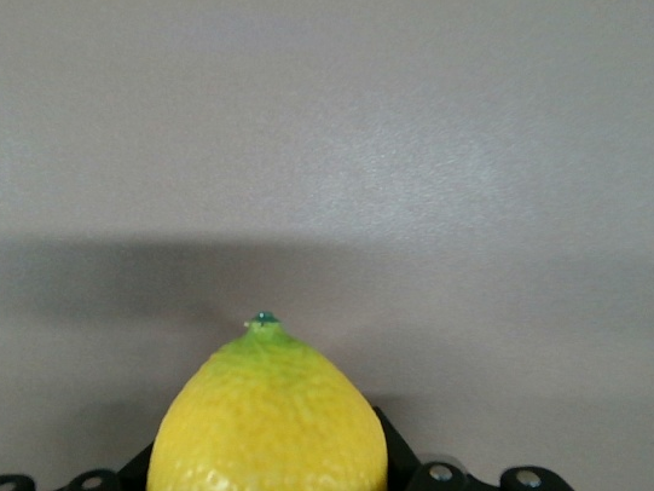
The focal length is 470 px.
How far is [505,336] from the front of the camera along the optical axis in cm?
17.7

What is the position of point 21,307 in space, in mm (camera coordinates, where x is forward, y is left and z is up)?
(168, 113, -23)

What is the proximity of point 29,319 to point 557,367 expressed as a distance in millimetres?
199

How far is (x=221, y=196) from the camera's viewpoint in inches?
6.71

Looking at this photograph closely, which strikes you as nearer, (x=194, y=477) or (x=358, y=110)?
(x=194, y=477)

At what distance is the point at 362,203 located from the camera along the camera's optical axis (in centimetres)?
17.3

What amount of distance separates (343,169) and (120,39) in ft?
0.307

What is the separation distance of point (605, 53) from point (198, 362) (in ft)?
0.620

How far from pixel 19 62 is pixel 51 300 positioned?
8.7 centimetres

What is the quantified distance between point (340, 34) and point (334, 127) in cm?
3.4

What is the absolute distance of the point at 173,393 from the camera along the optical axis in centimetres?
17.2

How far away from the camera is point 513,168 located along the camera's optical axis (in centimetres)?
17.5

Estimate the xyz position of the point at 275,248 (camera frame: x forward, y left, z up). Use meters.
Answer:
(0.172, 0.019, -0.001)

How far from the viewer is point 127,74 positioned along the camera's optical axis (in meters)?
0.168

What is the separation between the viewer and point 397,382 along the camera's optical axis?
0.576ft

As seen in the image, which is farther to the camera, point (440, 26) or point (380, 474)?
point (440, 26)

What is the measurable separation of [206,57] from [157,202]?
0.182 ft

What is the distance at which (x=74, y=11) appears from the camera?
0.166 metres

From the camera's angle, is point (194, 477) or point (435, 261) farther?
point (435, 261)

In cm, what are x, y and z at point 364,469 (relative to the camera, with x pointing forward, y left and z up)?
(11.3, -0.9, -5.5)

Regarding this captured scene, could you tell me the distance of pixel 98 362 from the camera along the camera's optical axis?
0.558 feet
